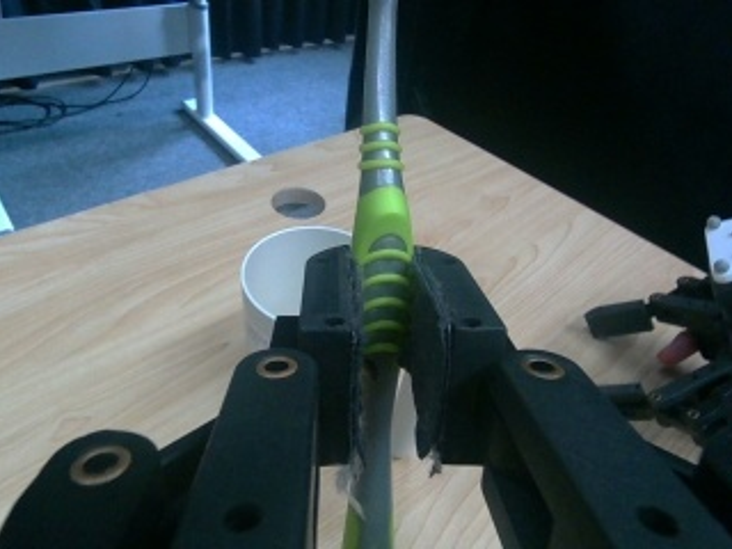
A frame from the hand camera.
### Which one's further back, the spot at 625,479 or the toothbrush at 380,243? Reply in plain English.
The toothbrush at 380,243 sits farther back.

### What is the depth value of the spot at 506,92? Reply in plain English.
Somewhere near 141.1 cm.

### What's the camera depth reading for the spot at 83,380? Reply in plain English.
28.6 cm, roughly.

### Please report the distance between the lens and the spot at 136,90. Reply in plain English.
191.8 cm.

